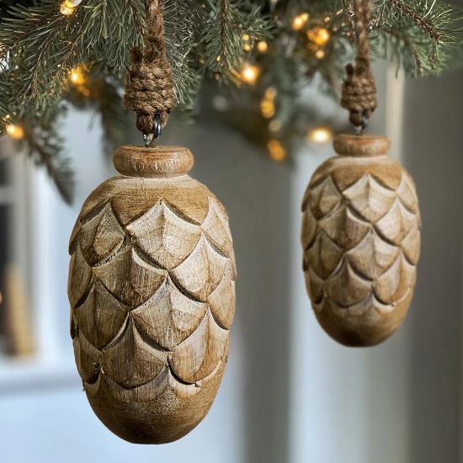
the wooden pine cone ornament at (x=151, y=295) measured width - 0.073 meters
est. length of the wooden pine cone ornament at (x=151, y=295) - 0.131 meters
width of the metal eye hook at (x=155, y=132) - 0.008 meters
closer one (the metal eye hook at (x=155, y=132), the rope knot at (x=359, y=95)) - The metal eye hook
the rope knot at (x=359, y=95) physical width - 0.019 meters
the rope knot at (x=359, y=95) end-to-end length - 0.032 meters
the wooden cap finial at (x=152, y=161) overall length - 0.037 meters
